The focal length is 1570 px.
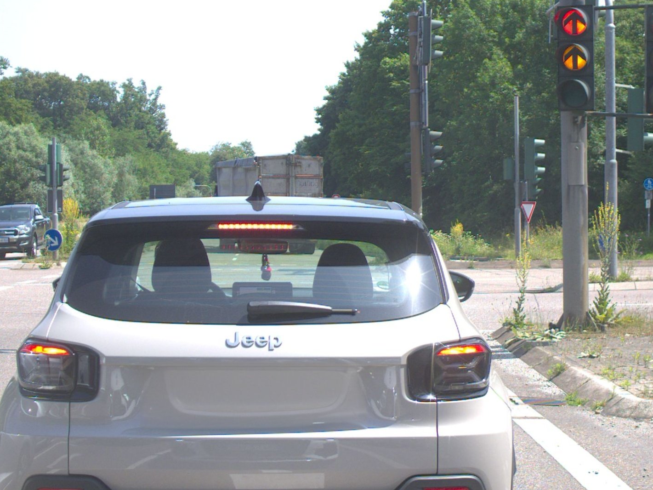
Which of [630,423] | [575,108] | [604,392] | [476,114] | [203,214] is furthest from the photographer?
[476,114]

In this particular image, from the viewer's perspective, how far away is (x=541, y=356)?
15.6 meters

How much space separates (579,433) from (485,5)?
200 feet

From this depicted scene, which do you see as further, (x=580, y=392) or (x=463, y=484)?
(x=580, y=392)

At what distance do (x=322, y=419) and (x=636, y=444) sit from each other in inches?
219

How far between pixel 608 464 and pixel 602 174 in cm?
5729

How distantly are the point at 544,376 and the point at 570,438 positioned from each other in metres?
3.80

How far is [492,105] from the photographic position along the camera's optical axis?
2683 inches

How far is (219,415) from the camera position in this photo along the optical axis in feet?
16.3

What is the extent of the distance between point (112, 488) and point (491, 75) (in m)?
66.2

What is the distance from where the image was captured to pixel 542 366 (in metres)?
15.1

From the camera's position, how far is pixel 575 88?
63.8m

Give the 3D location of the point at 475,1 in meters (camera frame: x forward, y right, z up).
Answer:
(73.55, 6.97, 11.32)

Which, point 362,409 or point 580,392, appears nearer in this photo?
point 362,409

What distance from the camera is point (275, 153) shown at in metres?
60.5

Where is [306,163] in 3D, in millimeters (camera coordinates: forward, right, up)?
(60547, -781, 3106)

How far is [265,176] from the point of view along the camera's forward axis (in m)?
62.1

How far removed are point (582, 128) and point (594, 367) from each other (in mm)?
52447

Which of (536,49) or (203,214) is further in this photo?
(536,49)

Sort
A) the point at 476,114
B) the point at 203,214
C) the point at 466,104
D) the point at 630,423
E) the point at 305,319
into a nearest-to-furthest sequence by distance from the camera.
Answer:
the point at 203,214
the point at 305,319
the point at 630,423
the point at 476,114
the point at 466,104

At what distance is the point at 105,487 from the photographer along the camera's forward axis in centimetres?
486

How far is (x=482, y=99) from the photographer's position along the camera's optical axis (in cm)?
6822

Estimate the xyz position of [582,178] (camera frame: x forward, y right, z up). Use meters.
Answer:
(64.16, 10.45, 2.69)
